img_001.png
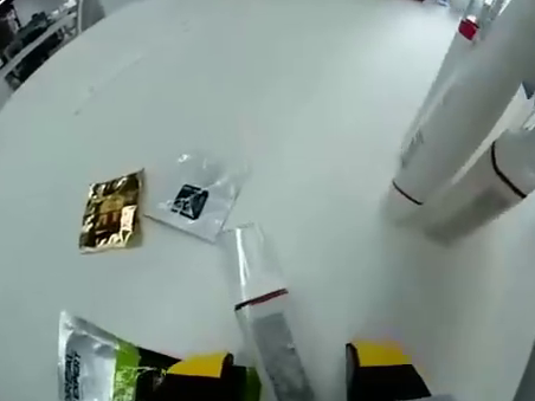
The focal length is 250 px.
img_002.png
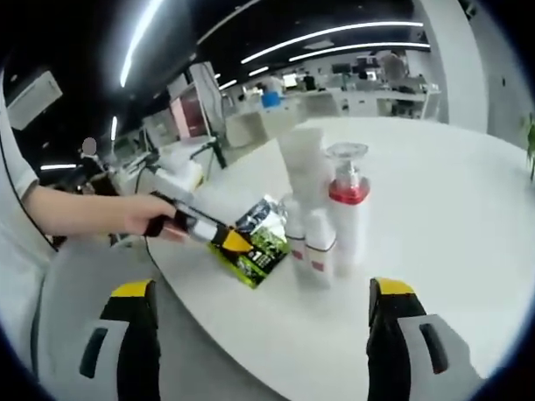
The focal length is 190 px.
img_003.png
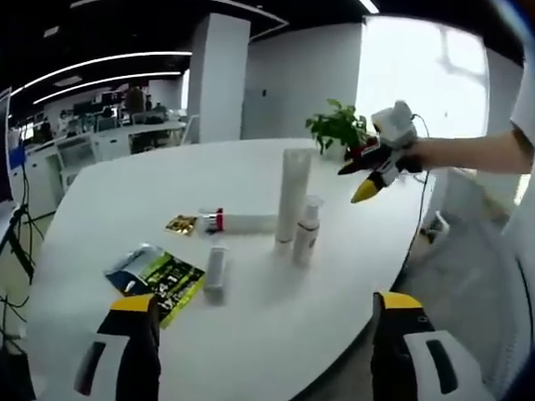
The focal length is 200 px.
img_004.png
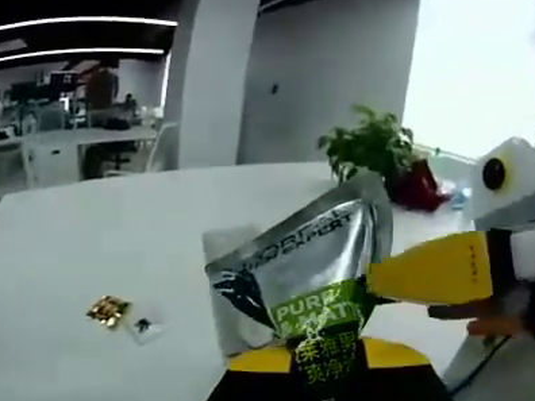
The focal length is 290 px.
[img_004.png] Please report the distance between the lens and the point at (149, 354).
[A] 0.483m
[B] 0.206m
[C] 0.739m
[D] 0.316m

[D] 0.316m

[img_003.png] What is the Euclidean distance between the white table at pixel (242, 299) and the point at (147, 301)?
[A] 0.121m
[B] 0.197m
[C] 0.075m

[B] 0.197m

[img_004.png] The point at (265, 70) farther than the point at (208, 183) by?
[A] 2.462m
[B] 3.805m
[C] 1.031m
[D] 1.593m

[A] 2.462m

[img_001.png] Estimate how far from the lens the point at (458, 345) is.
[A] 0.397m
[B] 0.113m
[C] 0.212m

[B] 0.113m

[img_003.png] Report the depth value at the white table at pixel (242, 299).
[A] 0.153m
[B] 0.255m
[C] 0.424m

[B] 0.255m

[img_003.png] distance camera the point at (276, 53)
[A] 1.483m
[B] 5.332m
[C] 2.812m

[C] 2.812m

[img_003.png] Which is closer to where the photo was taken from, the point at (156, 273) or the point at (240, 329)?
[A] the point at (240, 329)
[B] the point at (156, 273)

[A] the point at (240, 329)

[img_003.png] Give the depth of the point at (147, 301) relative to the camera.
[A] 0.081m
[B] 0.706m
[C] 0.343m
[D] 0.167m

[A] 0.081m

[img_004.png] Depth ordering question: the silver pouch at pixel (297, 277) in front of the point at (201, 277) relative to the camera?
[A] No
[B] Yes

[B] Yes

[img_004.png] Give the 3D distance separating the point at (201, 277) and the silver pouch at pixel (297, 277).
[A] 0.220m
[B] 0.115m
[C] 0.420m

[C] 0.420m

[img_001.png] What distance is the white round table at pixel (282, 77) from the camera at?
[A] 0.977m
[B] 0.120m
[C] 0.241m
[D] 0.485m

[C] 0.241m

